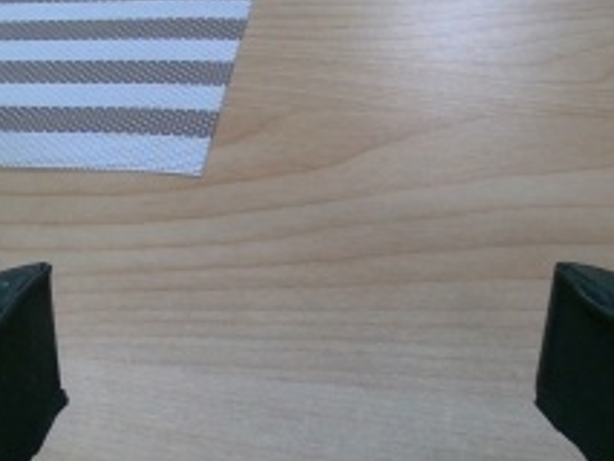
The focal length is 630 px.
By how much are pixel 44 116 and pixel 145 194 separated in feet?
0.17

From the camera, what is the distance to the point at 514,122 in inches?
7.19

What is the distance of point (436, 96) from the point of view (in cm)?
19.1

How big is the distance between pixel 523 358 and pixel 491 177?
52 mm

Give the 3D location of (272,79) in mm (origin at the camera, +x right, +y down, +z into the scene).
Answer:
(-11, -47, 199)

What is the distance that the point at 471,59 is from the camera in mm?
199

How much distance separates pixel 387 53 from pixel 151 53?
78 millimetres

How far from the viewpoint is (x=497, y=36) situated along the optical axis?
0.20m

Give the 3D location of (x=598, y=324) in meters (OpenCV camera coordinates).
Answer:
(0.037, 0.012, 0.083)

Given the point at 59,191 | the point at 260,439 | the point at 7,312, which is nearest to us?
the point at 7,312

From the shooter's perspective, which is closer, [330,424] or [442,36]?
[330,424]

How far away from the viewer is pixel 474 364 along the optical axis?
0.14 metres

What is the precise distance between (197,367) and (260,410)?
0.061ft

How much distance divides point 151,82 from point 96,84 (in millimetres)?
19

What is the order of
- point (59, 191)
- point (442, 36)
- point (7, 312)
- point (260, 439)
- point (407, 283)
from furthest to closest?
point (442, 36) > point (59, 191) > point (407, 283) > point (260, 439) > point (7, 312)

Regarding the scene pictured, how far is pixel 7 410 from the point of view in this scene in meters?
0.07

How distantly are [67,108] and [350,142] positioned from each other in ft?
0.30

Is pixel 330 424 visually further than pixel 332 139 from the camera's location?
No

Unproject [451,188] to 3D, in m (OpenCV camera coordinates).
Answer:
(0.037, -0.011, 0.170)

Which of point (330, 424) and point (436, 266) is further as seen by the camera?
point (436, 266)

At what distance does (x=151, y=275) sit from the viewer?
0.520 feet

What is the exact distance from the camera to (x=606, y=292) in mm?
84

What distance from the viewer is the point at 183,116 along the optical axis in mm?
192
